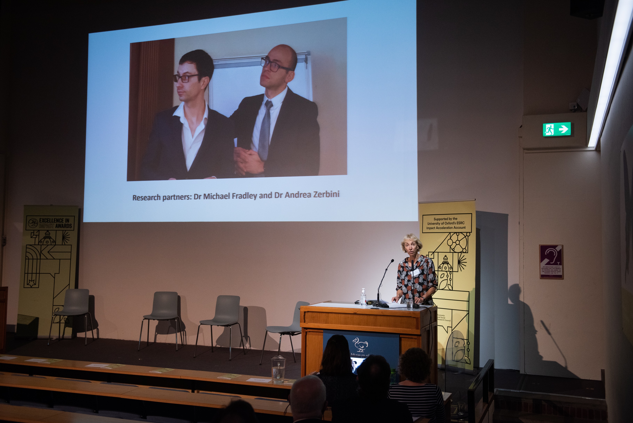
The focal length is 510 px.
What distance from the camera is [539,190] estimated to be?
18.0 feet

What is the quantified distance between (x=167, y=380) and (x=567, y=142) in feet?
14.8

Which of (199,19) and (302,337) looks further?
(199,19)

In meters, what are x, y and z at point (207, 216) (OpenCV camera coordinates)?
(-1.44, 0.06, 6.68)

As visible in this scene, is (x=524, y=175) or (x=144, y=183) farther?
(x=144, y=183)

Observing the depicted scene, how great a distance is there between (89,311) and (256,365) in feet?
10.1

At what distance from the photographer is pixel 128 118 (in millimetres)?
7078

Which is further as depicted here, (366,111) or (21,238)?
(21,238)

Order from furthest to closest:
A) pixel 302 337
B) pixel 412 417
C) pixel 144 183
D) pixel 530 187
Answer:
pixel 144 183 > pixel 530 187 > pixel 302 337 > pixel 412 417

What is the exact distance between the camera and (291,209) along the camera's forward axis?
6344 millimetres

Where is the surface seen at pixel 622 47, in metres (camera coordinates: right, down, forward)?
(1.64, -0.88, 2.71)

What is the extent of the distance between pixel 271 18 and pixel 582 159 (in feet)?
13.4

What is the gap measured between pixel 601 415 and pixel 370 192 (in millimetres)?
3150

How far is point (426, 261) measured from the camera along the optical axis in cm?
439

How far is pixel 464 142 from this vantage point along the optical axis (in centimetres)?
588

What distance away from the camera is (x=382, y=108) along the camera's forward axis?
602 cm

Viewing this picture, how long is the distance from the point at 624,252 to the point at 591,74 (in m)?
3.34

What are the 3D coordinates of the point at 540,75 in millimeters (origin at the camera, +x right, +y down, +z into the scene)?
(2444, -1479, 5531)

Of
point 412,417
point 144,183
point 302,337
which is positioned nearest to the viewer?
point 412,417

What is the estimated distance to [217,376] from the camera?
3.83 metres

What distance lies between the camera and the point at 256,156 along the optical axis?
6.47 metres

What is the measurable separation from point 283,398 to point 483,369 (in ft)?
5.31

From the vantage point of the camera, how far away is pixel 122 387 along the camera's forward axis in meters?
3.49
